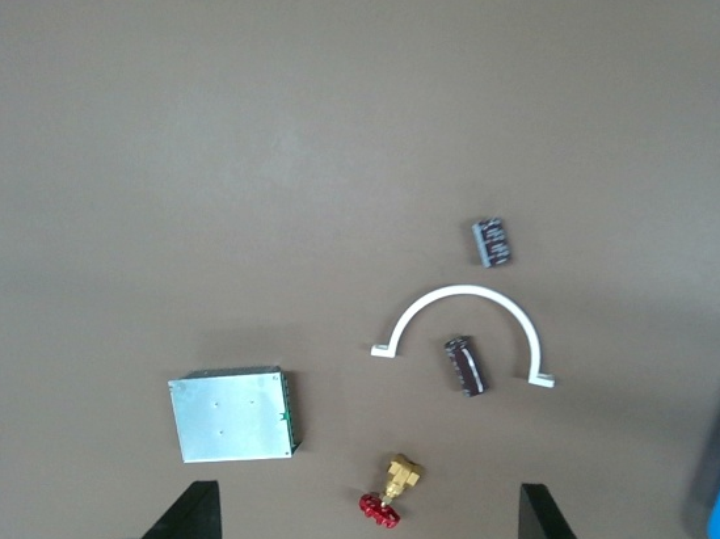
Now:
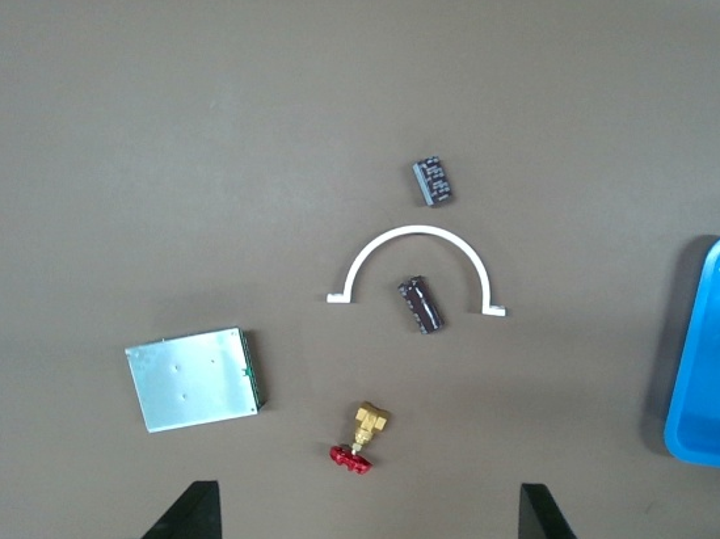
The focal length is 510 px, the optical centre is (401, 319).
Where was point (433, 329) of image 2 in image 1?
[477, 392]
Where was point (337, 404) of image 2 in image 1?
[371, 453]
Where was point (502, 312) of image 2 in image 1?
[551, 383]
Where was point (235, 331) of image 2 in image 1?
[276, 375]
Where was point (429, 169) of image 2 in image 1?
[489, 232]
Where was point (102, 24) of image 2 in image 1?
[174, 57]
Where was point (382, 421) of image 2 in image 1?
[415, 477]
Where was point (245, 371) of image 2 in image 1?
[283, 415]
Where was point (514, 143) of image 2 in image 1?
[582, 209]
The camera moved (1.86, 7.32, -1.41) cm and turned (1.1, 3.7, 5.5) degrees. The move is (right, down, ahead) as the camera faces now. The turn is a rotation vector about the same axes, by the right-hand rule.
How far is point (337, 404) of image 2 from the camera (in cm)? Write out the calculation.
In image 1: (371, 453)
Lens distortion: small
Corrected for the turn = (371, 453) rotated by (-1.1, -3.7, -5.5) degrees = (351, 468)
Disparity in y = 468 - 404 = 64 px
Pixels from centre = 468 - 319 = 149 px
Depth = (focal length · move down - pixels from centre · move ahead) / disparity = (510 · 7.32 - 149 · (-1.41)) / 64 = (3733.2 - (-210.09)) / 64 = 3943.29 / 64 = 61.6 cm
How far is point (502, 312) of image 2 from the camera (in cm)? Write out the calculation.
In image 1: (551, 383)
Lens distortion: small
Corrected for the turn = (551, 383) rotated by (-1.1, -3.7, -5.5) degrees = (522, 379)
Disparity in y = 379 - 312 = 67 px
Pixels from centre = 379 - 319 = 60 px
Depth = (focal length · move down - pixels from centre · move ahead) / disparity = (510 · 7.32 - 60 · (-1.41)) / 67 = (3733.2 - (-84.6)) / 67 = 3817.8 / 67 = 57.0 cm
